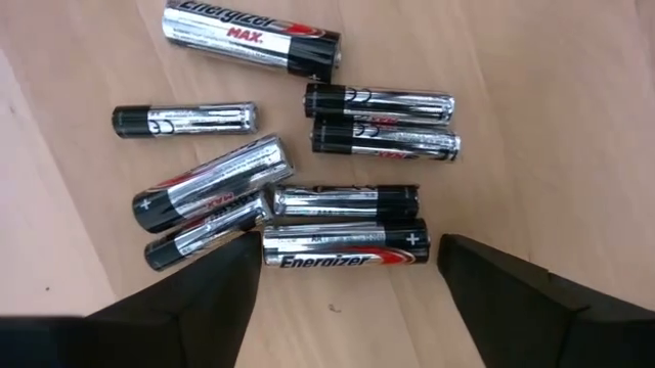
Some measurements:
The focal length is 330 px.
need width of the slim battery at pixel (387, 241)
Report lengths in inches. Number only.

0.5

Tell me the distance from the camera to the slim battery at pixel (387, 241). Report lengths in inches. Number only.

3.8

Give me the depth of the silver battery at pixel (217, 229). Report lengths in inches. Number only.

4.0

